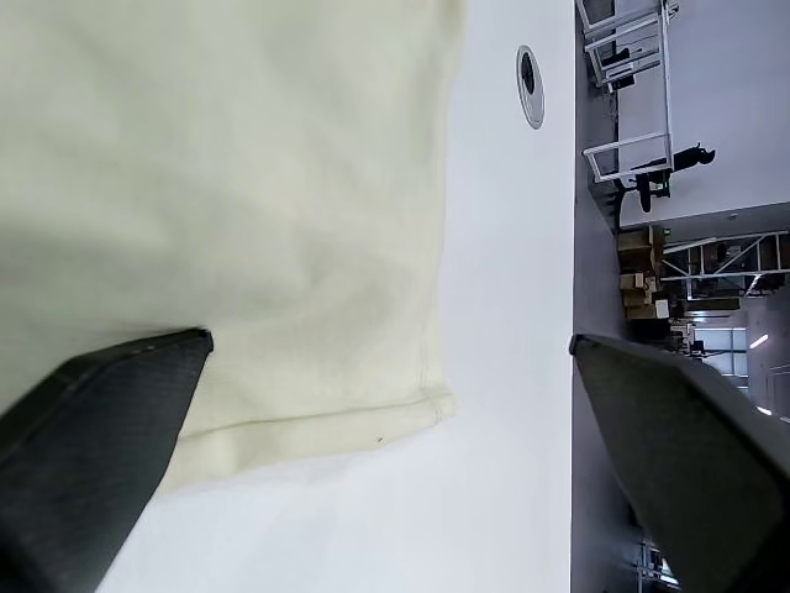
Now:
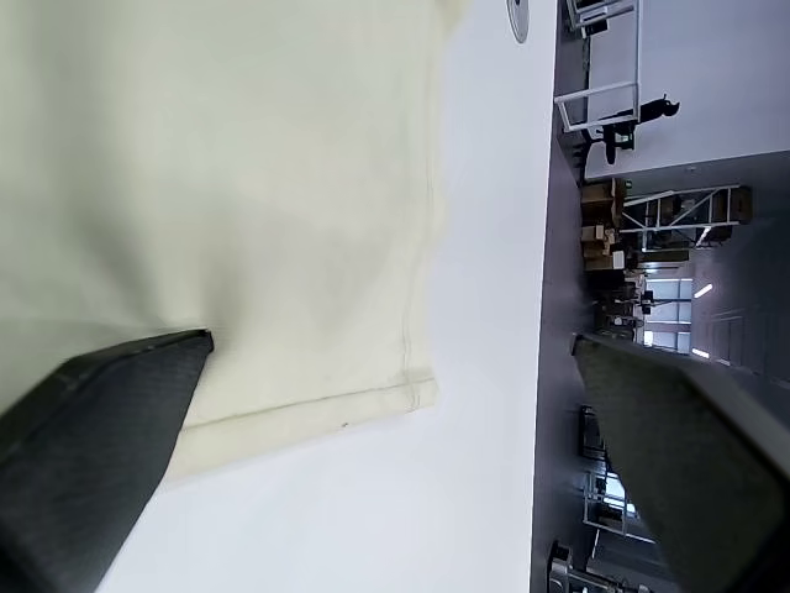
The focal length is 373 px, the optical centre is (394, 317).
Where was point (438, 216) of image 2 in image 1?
[445, 319]
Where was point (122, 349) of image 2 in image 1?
on the gripper
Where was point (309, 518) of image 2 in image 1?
out of view
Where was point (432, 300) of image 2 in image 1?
[438, 411]
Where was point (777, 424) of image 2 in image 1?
on the gripper
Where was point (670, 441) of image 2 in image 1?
on the gripper
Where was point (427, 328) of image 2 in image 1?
[432, 443]
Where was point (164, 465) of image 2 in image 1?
on the gripper
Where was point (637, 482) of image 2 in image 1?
on the gripper
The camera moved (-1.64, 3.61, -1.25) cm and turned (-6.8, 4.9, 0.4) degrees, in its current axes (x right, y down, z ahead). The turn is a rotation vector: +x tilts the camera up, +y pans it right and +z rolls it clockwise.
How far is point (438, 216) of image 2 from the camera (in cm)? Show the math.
Match in image 1: (445, 319)
Lens distortion: small
Corrected for the turn = (445, 319) rotated by (6.8, -4.9, -0.4) degrees = (413, 274)
Shift in y = 274 - 216 = 58 px
Pixels from centre = 274 - 317 = -43 px
Depth = (focal length * move down - pixels from centre * move ahead) / shift = (373 * 3.61 - (-43) * (-1.25)) / 58 = (1346.53 - 53.75) / 58 = 1292.78 / 58 = 22.3 cm
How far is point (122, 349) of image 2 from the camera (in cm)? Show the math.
Match in image 1: it moves with the camera, so can't triangulate
Estimated depth: about 6.9 cm
